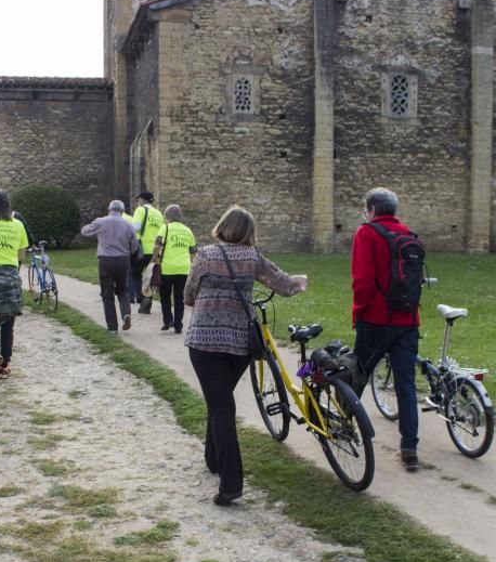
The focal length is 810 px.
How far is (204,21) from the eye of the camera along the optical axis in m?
21.3

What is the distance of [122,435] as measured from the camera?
6.33m

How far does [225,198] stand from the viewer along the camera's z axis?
21767 millimetres

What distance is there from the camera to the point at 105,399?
24.6 feet

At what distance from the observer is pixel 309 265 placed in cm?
1928

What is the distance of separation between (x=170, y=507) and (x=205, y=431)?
5.17ft

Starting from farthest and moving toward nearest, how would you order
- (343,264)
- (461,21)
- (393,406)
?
(461,21), (343,264), (393,406)

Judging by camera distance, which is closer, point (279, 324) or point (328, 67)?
point (279, 324)

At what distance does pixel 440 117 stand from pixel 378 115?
190cm

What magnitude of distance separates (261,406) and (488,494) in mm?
1858

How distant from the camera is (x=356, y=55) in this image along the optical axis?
22.6m

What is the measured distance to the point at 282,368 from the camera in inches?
209

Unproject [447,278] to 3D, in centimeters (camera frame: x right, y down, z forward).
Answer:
(422, -5, 1720)

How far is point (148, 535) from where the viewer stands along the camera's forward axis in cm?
435

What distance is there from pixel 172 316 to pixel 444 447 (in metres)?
6.09

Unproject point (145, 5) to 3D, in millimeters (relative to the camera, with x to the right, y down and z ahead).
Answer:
(-2706, -7278, 21126)

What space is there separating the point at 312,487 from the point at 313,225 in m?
17.6

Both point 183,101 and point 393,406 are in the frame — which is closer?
point 393,406

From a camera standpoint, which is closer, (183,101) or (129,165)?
(183,101)

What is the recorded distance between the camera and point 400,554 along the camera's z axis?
404 centimetres

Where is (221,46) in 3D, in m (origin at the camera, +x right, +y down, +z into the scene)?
(-0.71, -6.30, 21.48)

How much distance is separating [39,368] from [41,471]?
3512mm

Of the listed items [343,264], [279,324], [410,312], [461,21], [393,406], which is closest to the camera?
[410,312]
